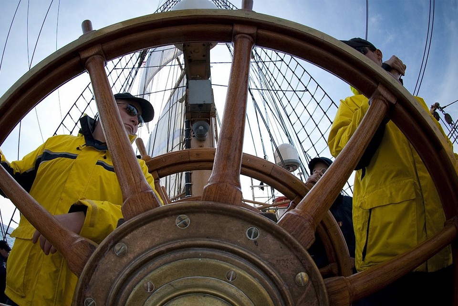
Input: Tell me how far into the scene the yellow rain jacket @ (389,192) sits, measured from the camera.
1. 1.34 metres
2. 0.66 metres
3. 1.91 metres
4. 0.94 metres
Output: 3
Input: Is the surface at (444,165) more in the foreground than the black cap @ (142,104)?
1. Yes
2. No
Output: 1
Input: Depth reading at the wheel spoke @ (118,139)?
1. 0.92 metres
2. 1.47 metres
Output: 2
Input: Check which of the surface at (404,180) and the surface at (101,95) is farther from the camera.
1. the surface at (404,180)
2. the surface at (101,95)
Output: 1
